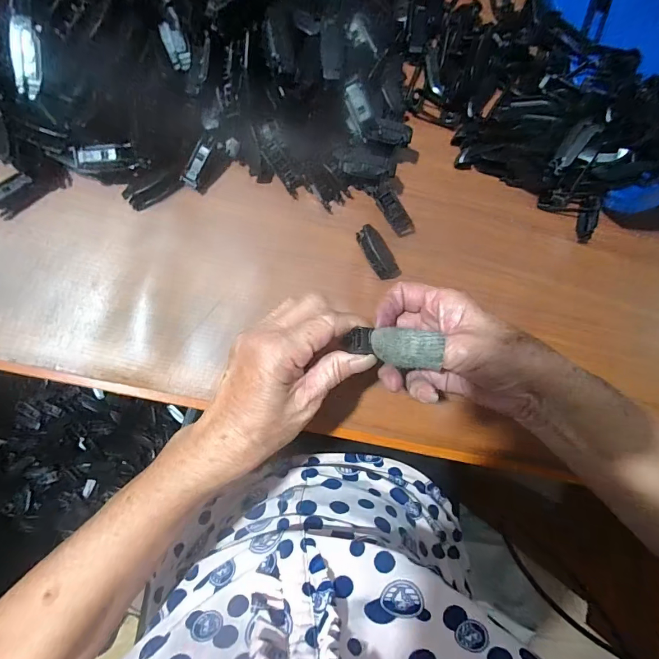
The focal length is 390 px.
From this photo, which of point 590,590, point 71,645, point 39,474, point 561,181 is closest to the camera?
point 71,645

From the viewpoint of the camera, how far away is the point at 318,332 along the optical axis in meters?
0.235

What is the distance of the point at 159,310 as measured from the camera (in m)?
0.328

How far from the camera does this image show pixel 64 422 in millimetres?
786

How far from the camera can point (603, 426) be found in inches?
9.19

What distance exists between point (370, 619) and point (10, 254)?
0.397m

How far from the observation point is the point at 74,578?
0.743 feet

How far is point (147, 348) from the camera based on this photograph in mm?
327

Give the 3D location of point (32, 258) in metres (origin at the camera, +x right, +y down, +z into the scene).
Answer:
(-0.251, -0.060, 0.327)

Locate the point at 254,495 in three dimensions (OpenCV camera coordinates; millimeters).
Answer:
(-78, 172, 401)

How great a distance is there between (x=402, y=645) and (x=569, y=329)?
320 millimetres

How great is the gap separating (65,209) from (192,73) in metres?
0.158

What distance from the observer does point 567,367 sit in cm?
23.4

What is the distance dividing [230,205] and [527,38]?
34.5cm

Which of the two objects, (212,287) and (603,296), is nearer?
(212,287)

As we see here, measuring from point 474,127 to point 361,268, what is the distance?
17.6 cm

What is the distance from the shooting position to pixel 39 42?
284 millimetres

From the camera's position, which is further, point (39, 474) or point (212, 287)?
point (39, 474)

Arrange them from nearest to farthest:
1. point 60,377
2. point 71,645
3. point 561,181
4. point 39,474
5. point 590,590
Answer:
point 71,645, point 60,377, point 561,181, point 590,590, point 39,474

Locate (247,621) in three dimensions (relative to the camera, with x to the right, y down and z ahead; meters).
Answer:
(-0.056, 0.199, 0.262)

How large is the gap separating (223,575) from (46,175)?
0.356 meters

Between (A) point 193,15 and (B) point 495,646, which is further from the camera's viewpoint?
(A) point 193,15

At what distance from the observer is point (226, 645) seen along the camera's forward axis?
0.820 ft
